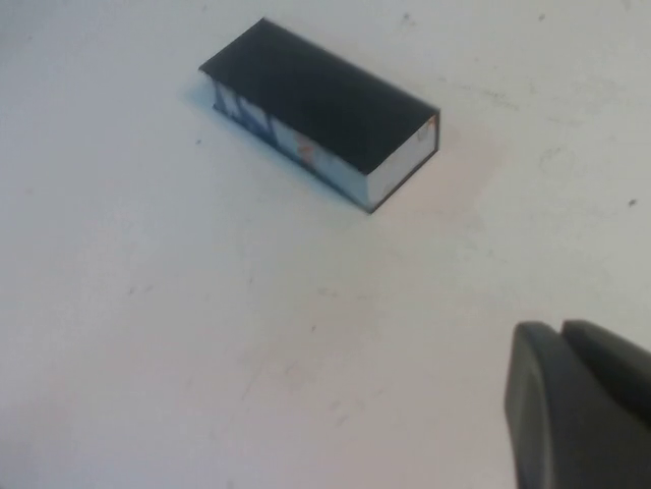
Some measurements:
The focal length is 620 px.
Prompt: Depth comparison between the spot at pixel <189, 31> and the spot at pixel <113, 205>: which is farther?
Response: The spot at pixel <189, 31>

Prompt: Which one is more distant from the lens: the spot at pixel <14, 131> or the spot at pixel <439, 107>?
Response: The spot at pixel <14, 131>

Prompt: The spot at pixel <466, 68> vs the spot at pixel <287, 312>: is the first one farther from the camera? Answer yes or no.
Response: Yes

Prompt: Tell me how far into the scene the spot at pixel <75, 369> sits, measured from the camera. Use mm.
Response: About 373 mm

